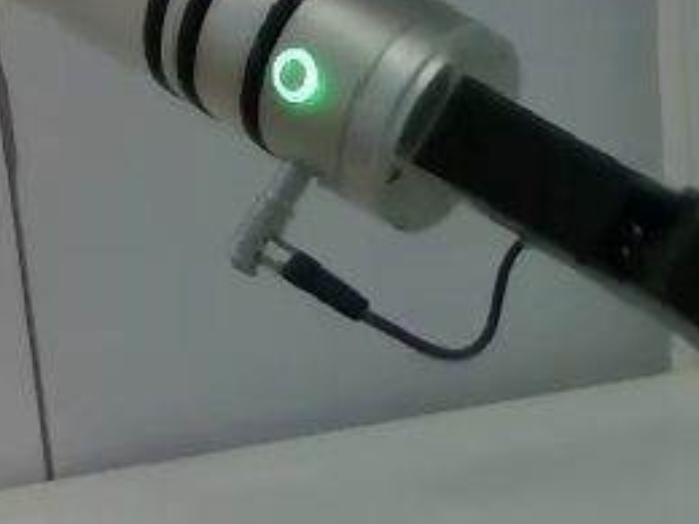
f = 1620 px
<question>i need the depth for pixel <668, 4>
Use cm. A rough figure will do. Leave out the unit.</question>
<answer>88</answer>
<question>Depth to pixel <482, 294>, please. Use cm. A rough figure will do. Leave out the unit.</question>
<answer>87</answer>
<question>What's the depth of pixel <221, 442> in this frame, in cm? A rough figure will do. Leave out the unit.</question>
<answer>83</answer>
